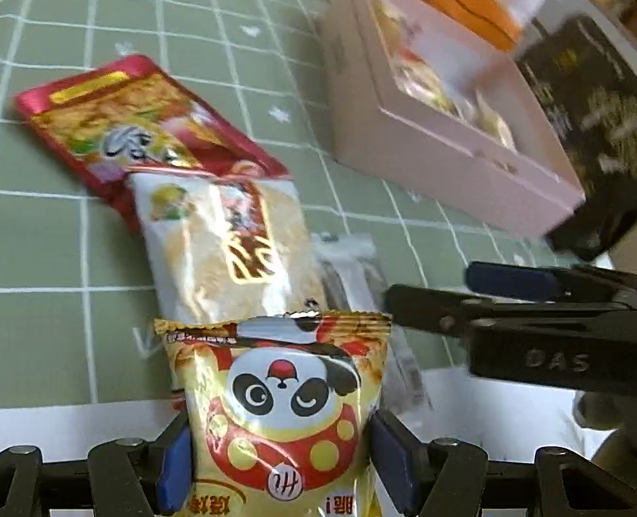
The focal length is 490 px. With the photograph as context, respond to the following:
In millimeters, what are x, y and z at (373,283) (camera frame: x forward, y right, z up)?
(270, 30, -14)

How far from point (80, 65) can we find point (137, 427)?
0.213 m

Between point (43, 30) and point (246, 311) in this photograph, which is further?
point (43, 30)

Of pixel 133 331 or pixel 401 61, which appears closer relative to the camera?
pixel 133 331

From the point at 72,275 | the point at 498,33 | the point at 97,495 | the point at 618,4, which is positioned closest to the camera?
the point at 97,495

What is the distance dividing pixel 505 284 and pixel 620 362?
0.126 m

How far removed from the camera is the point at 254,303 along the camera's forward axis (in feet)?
0.651

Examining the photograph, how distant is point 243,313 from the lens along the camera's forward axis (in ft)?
0.635

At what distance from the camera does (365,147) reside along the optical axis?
0.306m

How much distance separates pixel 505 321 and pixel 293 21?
34.3 centimetres

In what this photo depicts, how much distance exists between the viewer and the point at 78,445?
0.497ft

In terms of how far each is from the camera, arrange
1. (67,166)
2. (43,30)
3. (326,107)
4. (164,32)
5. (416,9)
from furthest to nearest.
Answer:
(416,9) → (326,107) → (164,32) → (43,30) → (67,166)

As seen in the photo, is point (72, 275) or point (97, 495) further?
point (72, 275)

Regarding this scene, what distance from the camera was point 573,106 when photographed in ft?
1.414

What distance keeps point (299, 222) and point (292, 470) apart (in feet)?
0.432

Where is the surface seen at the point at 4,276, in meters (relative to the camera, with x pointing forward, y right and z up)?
(0.168, -0.126, -0.005)

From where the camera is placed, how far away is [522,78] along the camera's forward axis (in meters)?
0.445

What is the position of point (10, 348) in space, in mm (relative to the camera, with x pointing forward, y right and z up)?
(156, -115, -32)

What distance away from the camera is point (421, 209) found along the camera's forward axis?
335 millimetres

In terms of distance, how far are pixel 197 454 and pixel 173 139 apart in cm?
16.1

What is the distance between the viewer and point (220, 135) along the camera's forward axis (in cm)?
25.6

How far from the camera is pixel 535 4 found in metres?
0.492

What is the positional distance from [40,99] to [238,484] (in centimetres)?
21.0
